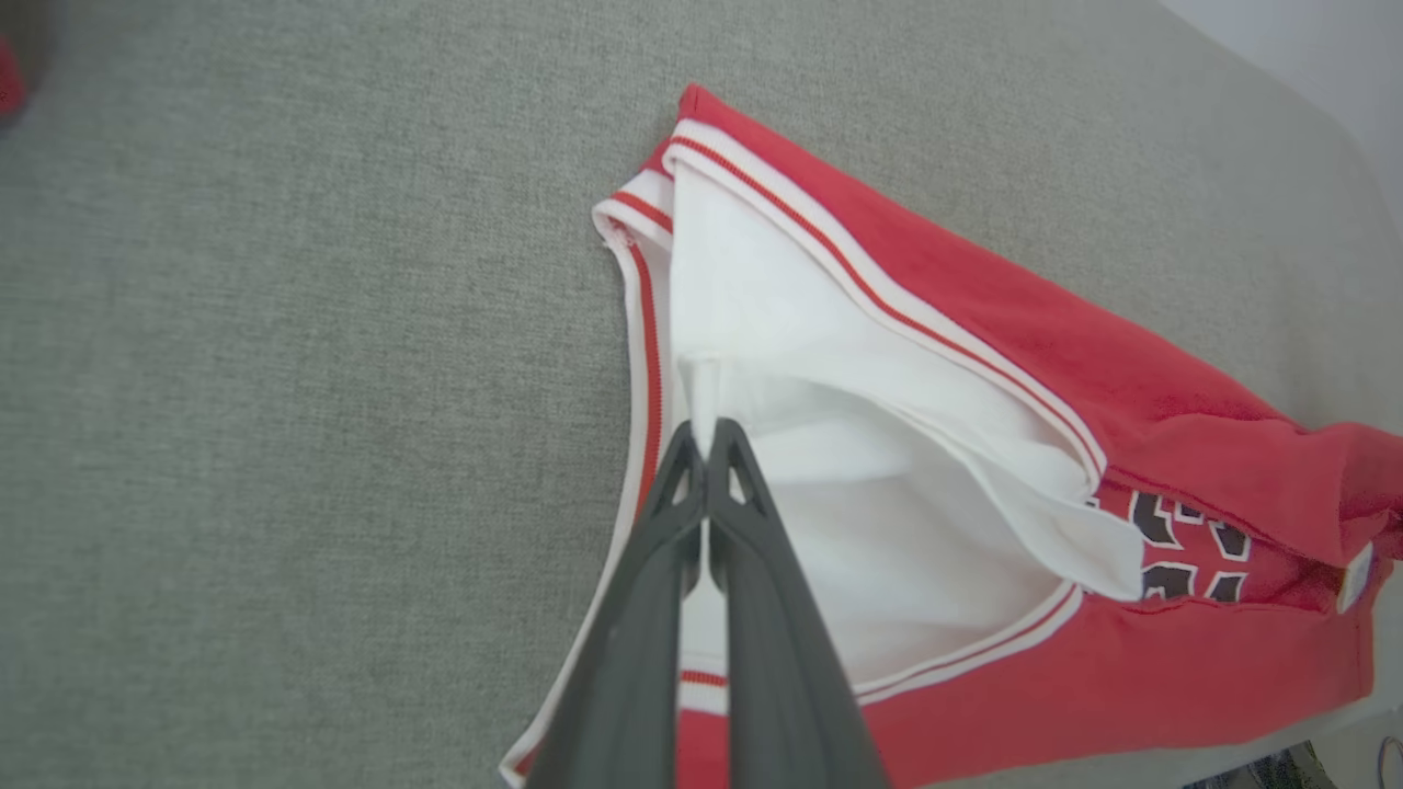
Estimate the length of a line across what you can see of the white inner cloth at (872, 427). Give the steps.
True size ≈ 15.7 cm
Edge pixels: (701, 174), (1008, 627)
Apparent size = √((1008 − 701)² + (627 − 174)²) = 547 px
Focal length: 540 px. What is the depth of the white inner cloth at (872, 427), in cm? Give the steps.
Distance from the camera = focal length × true size ÷ apparent size = 540 × 15.7 ÷ 547 = 15.5 cm
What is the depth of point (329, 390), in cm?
12.2
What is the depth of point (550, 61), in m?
0.15
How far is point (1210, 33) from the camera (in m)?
0.30
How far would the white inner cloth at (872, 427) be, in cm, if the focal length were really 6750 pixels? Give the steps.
Distance from the camera = focal length × true size ÷ apparent size = 6750 × 15.7 ÷ 547 = 193.7 cm
